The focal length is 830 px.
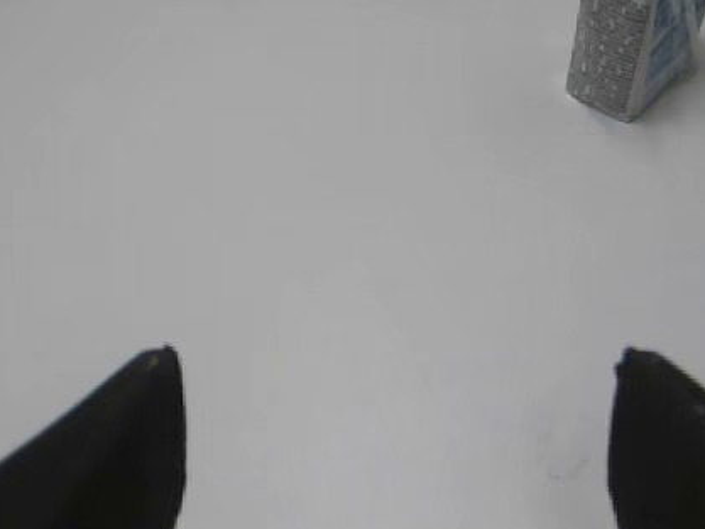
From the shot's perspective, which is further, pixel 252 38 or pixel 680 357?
pixel 252 38

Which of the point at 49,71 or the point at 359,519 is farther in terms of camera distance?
the point at 49,71

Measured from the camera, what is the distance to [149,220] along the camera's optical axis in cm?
42.6

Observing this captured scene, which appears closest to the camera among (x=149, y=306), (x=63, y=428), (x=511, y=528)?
(x=63, y=428)

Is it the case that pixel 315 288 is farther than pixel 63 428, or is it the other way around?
pixel 315 288

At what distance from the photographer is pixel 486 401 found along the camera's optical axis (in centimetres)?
36.1

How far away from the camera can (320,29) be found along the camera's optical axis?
0.502 m

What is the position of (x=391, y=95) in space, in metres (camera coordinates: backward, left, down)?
(-0.467, -0.022, -0.097)

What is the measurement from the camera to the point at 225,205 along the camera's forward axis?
429mm

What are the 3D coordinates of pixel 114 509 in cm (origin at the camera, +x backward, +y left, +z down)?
(-9.8, 2.7, 2.7)

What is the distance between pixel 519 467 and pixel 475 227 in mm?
121

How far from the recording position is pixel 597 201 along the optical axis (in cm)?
41.8

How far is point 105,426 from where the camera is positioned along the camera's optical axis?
9.7 cm

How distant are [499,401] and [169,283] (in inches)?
6.47

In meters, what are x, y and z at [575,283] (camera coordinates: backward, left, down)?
(-0.392, -0.106, 0.009)

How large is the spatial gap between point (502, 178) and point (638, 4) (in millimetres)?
108

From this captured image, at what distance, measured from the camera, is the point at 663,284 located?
38.9cm

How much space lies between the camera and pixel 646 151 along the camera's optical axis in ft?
1.425

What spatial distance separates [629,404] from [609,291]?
0.957 ft

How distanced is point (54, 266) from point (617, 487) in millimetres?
348

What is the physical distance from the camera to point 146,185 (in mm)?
439

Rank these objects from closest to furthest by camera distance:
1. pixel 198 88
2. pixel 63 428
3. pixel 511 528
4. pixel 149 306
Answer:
1. pixel 63 428
2. pixel 511 528
3. pixel 149 306
4. pixel 198 88

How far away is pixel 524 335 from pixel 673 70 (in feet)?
0.586
